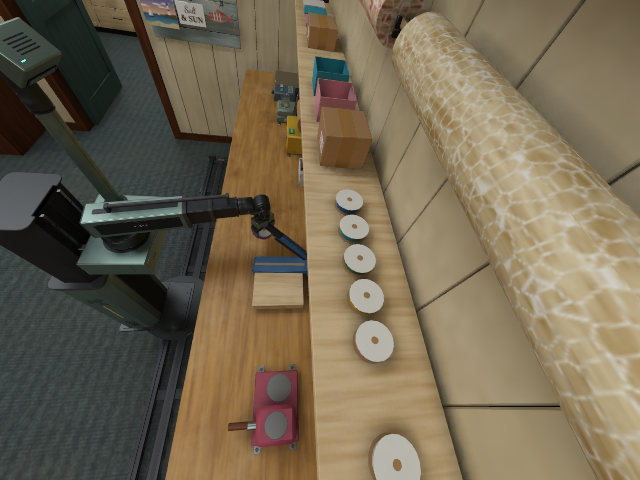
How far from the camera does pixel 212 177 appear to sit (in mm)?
2679

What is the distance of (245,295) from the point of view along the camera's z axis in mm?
1126

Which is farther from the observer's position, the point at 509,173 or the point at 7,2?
the point at 7,2

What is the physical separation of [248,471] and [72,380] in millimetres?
1533

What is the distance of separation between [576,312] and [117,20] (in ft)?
19.773

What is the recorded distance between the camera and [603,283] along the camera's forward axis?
17.1 cm

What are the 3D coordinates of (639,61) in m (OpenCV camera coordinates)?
(0.317, -0.177, 0.248)

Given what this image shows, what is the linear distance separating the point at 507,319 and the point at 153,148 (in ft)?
11.186

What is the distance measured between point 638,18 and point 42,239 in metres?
1.377

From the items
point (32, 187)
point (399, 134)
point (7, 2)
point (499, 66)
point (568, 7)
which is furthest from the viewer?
point (7, 2)

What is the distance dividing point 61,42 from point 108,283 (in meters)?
2.833

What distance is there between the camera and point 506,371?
0.382m

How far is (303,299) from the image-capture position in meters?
1.111

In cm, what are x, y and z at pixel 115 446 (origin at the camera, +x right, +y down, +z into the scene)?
(-117.7, 118.9, 144.0)

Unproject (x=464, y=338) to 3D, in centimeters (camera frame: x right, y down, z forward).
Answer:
(27.1, 18.5, 46.9)

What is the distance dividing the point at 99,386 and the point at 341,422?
6.240ft

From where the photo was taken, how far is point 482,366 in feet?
1.400

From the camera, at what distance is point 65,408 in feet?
4.908

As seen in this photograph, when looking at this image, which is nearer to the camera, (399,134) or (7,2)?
(399,134)

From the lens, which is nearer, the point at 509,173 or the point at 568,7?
the point at 509,173

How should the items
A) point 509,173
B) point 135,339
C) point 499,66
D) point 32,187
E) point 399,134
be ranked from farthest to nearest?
1. point 135,339
2. point 32,187
3. point 399,134
4. point 499,66
5. point 509,173

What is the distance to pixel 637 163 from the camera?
249 millimetres

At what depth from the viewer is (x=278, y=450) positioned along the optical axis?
85.2 cm
